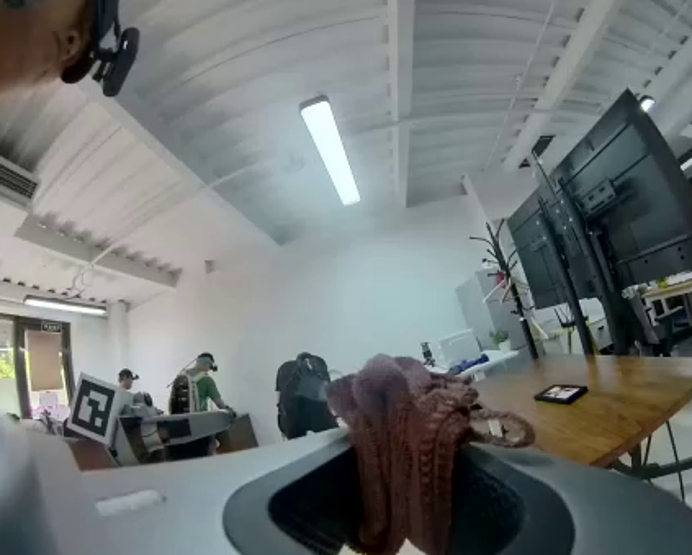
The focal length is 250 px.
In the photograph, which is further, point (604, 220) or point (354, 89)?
point (354, 89)

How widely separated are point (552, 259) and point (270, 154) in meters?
2.358

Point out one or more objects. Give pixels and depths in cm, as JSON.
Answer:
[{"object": "cloth", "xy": [391, 403], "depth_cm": 7.9}]

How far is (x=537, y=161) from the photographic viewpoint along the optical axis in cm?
95.5

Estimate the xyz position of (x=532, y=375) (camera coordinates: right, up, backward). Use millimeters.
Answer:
(852, -447, -876)

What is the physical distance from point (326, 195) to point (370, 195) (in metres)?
0.556

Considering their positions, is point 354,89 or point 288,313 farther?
point 288,313

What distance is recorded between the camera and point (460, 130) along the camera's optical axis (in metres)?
2.200

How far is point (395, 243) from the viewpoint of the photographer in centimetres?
307.1

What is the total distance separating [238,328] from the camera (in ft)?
10.621

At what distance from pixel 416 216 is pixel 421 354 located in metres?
1.752

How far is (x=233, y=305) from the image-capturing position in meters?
3.348

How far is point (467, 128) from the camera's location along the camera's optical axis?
2.182 meters

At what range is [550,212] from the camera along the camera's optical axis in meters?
0.968

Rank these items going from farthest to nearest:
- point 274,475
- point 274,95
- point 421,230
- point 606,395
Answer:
1. point 421,230
2. point 274,95
3. point 606,395
4. point 274,475

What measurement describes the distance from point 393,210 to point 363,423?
3.334 metres

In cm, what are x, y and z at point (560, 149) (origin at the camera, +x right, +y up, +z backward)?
(268.4, 182.2, -236.0)

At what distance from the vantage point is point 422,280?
2.846 meters
